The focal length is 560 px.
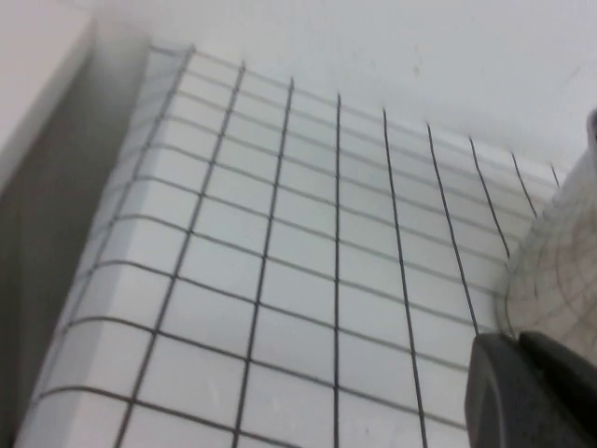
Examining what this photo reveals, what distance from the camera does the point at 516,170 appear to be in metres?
0.587

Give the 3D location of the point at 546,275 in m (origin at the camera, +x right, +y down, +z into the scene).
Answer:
(0.154, 0.027, 0.349)

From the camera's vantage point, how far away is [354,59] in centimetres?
54.7

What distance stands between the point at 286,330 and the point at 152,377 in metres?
0.082

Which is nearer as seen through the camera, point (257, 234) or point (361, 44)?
point (257, 234)

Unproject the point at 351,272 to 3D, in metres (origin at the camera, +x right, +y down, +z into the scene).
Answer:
(0.038, 0.027, 0.378)

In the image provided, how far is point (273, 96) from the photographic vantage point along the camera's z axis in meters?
0.521

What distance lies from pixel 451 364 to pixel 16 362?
0.580m

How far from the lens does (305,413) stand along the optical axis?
28.7cm

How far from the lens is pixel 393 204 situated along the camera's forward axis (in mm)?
457

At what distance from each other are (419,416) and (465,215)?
0.726ft

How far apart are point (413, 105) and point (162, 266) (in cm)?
35.5

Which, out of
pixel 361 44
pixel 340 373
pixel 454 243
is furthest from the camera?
pixel 361 44

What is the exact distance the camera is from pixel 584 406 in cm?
8.5

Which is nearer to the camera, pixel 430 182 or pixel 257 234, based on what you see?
pixel 257 234

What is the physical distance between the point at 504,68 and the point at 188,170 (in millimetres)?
343

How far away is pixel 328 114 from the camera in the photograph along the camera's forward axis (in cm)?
53.1

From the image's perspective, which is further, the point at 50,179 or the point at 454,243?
the point at 50,179

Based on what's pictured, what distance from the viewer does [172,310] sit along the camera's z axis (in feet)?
1.004

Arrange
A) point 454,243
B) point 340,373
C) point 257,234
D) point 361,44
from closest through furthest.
point 340,373, point 257,234, point 454,243, point 361,44

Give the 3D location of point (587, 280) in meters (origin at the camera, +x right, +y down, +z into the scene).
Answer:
(0.163, 0.027, 0.318)

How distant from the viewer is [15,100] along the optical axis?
1.287 feet

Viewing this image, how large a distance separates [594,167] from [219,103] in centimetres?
29.2
